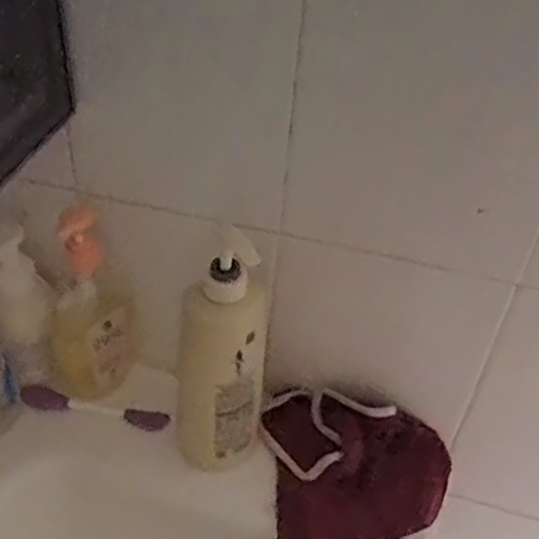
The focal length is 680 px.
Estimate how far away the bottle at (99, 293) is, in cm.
69.6
